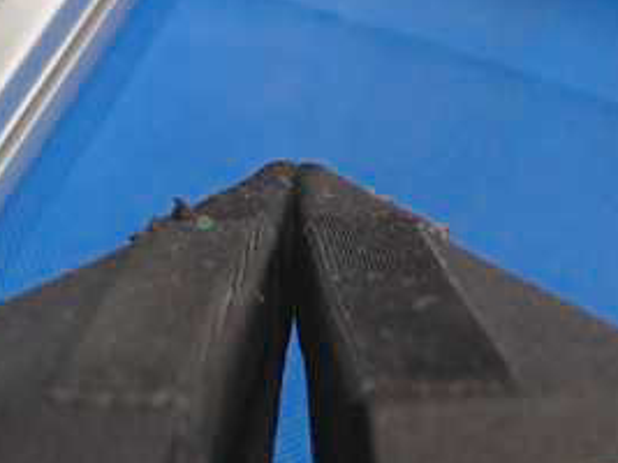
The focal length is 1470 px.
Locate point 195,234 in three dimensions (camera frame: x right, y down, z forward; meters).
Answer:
(-0.009, 0.000, 0.123)

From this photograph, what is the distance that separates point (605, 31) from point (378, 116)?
0.187 feet

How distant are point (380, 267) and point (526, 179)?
0.604ft

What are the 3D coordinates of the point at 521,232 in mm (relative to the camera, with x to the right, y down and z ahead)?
(41, 0, 283)

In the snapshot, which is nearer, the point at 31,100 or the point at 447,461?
the point at 447,461

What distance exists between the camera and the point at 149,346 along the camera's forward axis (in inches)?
3.49

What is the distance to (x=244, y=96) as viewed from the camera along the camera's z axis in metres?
0.298

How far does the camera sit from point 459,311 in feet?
0.319

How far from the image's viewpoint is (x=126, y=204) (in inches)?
11.02

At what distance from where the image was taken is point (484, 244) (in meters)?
0.281

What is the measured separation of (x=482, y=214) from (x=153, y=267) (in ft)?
0.592

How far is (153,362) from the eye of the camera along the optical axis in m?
0.086

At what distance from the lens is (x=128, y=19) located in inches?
12.15

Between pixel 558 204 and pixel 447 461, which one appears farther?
pixel 558 204

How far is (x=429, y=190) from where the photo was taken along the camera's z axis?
287mm

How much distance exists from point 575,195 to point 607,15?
52 mm

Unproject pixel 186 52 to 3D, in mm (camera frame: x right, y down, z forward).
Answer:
(-25, -37, 304)

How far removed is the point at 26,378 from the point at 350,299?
0.027 metres

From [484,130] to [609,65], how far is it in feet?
0.112

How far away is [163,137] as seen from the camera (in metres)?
0.290
